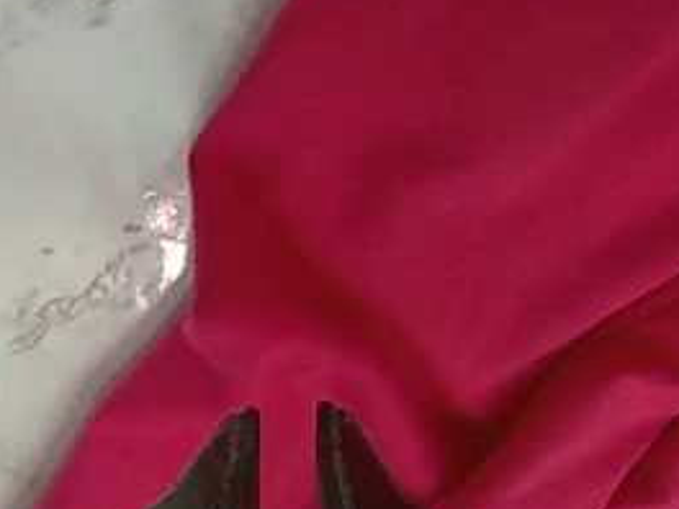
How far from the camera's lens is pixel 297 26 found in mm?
150

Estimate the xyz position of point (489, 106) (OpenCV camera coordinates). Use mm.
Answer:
(23, -22, 156)

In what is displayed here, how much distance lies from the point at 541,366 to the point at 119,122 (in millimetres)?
95

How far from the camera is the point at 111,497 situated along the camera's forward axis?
8.72 inches

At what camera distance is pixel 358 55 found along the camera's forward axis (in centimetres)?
15.3

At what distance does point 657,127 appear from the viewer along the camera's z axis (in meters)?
0.163

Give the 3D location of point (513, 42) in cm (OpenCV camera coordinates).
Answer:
(2.5, -3.1, 15.0)

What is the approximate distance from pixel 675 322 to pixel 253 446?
0.096m

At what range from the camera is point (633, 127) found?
0.534ft

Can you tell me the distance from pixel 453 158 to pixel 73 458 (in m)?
0.110

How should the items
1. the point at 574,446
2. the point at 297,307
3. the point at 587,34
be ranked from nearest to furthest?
the point at 587,34
the point at 297,307
the point at 574,446

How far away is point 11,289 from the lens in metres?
0.187

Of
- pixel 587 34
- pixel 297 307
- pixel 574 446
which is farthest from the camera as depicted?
pixel 574 446

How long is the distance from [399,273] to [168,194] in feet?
0.140

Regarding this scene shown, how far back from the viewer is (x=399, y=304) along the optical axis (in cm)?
18.3

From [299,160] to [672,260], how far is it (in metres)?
0.070

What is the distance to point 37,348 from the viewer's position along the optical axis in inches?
7.83

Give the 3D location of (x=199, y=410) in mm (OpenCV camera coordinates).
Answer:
(-28, 31, 201)

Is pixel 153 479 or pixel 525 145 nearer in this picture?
pixel 525 145

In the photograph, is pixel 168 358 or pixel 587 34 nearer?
pixel 587 34

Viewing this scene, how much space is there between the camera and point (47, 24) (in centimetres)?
14.9

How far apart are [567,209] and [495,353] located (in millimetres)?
34

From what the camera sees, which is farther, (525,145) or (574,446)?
(574,446)
